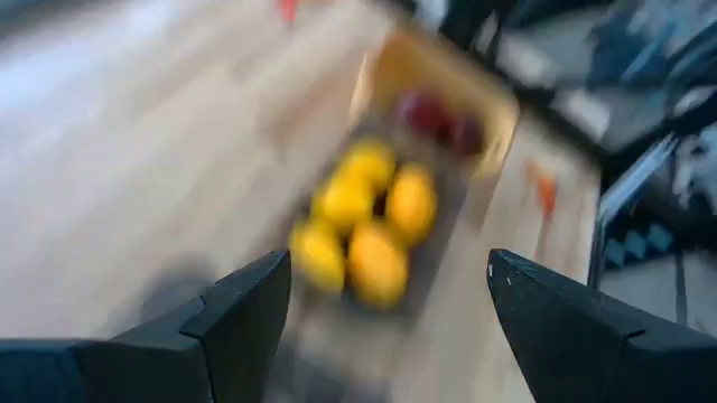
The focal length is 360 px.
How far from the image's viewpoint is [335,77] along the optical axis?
499 millimetres

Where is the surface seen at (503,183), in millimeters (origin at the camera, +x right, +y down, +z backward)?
(213, -33, -542)

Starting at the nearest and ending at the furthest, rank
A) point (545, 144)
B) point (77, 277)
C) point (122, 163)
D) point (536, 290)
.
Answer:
1. point (536, 290)
2. point (77, 277)
3. point (122, 163)
4. point (545, 144)

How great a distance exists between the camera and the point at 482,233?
0.482 meters

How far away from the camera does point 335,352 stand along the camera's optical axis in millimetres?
343

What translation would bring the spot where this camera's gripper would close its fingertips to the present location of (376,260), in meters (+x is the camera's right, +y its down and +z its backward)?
(0.005, 0.033, -0.230)

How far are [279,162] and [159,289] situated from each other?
0.175 metres

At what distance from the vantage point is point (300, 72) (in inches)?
18.83

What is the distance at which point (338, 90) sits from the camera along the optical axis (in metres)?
0.492

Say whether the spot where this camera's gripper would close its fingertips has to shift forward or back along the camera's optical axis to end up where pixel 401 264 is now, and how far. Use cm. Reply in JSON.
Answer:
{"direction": "forward", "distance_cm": 23.8}

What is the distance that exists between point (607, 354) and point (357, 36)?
57.1cm

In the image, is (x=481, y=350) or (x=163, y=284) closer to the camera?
(x=163, y=284)

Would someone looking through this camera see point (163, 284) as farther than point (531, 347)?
Yes

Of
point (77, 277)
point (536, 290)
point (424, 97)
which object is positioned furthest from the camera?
point (424, 97)

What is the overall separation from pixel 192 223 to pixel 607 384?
0.346m

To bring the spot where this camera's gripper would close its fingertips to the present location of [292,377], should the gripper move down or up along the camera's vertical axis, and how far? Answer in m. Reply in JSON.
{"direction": "down", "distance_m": 0.134}

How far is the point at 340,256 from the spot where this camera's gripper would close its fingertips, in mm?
237

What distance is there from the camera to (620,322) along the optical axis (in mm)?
63

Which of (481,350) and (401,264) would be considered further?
(481,350)

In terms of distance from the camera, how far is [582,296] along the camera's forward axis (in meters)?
0.074

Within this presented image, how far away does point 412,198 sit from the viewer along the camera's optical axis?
0.389m

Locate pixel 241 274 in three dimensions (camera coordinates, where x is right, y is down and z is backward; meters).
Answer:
(-0.029, 0.017, -0.087)

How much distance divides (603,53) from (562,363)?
2.352 meters

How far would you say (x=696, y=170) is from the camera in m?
2.525

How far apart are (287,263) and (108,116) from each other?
1.162 ft

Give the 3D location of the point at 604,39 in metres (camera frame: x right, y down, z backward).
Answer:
(1.265, -0.858, -1.865)
